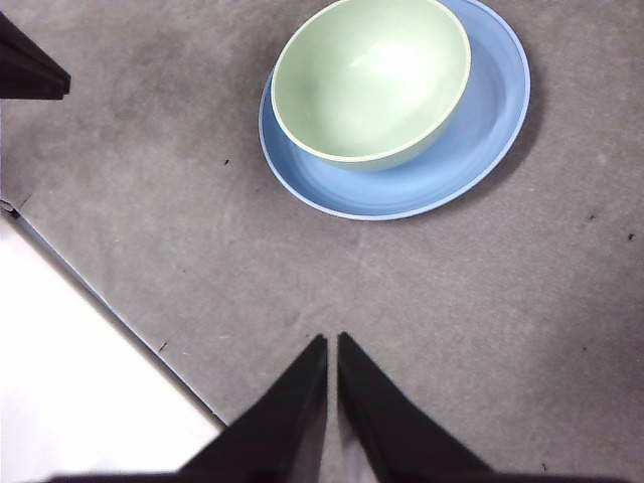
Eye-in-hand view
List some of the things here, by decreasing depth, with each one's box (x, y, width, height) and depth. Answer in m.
1. light green bowl: [271, 0, 200, 170], 0.362 m
2. blue plate: [260, 0, 270, 220], 0.328 m

